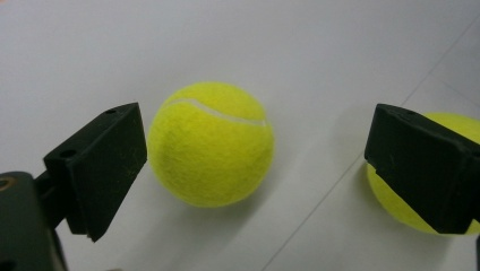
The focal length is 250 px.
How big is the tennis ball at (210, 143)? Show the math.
Actual span ≈ 6.0 cm
Edge pixels: (183, 199), (238, 88)
Span in the image = √((238 - 183)² + (199 - 88)²) = 124 px
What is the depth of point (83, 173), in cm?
6.3
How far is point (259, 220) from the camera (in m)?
0.150
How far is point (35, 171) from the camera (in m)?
0.154
